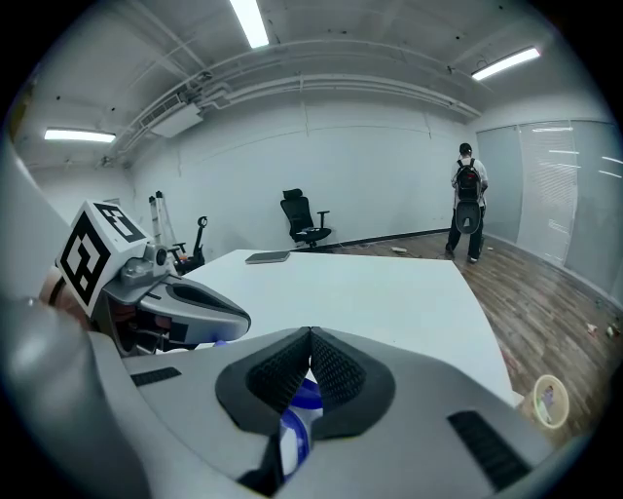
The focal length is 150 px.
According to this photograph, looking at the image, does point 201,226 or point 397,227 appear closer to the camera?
point 201,226

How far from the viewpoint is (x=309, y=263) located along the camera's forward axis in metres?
0.45

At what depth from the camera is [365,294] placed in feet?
0.95

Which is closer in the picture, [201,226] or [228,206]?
[201,226]

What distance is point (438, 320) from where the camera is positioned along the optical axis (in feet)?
0.64

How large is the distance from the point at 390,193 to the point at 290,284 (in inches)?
108.56

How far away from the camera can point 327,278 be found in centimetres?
36.5

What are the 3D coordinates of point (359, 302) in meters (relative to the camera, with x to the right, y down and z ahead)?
(0.093, 0.096, 0.273)

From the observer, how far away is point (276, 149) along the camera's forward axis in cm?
206.4

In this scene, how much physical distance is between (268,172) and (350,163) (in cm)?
138.1

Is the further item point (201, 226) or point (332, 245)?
point (332, 245)

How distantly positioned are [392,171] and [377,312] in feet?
9.38

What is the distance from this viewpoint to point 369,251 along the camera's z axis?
2348 millimetres

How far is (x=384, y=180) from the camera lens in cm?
229.5

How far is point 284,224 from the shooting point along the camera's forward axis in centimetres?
252.0

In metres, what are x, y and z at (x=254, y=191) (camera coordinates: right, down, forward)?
(-0.971, -1.045, 2.286)

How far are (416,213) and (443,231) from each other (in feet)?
3.11
